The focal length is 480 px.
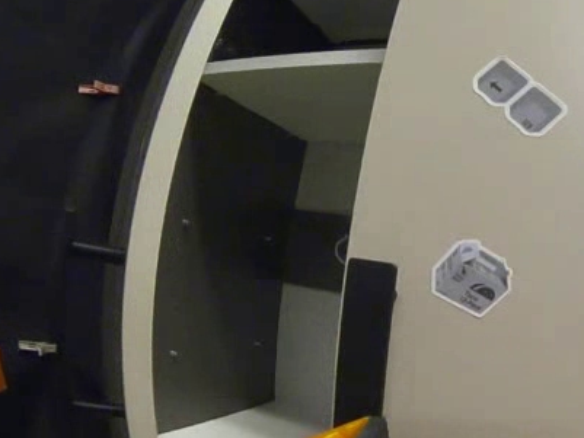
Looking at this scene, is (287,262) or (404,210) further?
(287,262)

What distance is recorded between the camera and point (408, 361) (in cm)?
25.8

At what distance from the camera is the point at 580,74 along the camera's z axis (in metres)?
0.228

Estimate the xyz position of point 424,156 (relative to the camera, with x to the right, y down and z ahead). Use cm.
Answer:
(8.0, -4.3, 27.2)

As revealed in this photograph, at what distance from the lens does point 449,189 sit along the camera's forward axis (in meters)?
0.260

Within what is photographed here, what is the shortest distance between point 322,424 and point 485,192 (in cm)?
47.6

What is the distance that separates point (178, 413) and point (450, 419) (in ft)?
1.197

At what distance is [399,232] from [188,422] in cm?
40.9

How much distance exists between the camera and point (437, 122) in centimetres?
27.1

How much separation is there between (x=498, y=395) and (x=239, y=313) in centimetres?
39.7

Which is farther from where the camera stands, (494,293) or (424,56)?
(424,56)

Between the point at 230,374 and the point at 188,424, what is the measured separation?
0.097m

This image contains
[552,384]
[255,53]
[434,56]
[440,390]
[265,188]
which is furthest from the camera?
[265,188]

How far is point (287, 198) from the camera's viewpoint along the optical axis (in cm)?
63.8

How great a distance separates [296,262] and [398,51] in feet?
1.303

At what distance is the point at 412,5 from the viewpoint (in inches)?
11.86

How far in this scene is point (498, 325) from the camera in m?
0.233

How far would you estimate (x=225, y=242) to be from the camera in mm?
549

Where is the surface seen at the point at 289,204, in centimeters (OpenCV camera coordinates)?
(-0.4, -2.2, 64.3)

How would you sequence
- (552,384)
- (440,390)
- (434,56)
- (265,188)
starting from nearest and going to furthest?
(552,384)
(440,390)
(434,56)
(265,188)

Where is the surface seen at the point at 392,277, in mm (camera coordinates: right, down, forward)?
(54, 36, 248)

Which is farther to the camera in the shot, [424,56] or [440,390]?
[424,56]

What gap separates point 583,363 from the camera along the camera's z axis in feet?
0.672
